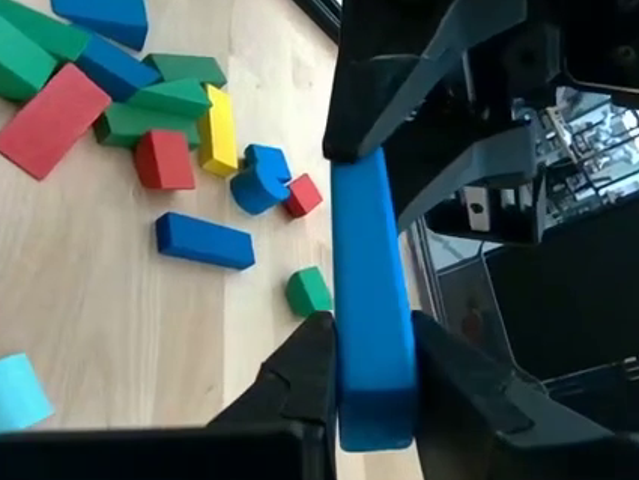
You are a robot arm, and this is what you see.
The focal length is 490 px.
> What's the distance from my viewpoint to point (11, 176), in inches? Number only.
10.0
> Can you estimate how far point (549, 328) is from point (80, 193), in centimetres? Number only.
143.4
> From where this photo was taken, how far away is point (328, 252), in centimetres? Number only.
46.7
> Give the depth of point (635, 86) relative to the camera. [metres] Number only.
0.167
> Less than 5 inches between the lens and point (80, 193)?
no
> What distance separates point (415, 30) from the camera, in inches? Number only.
5.7
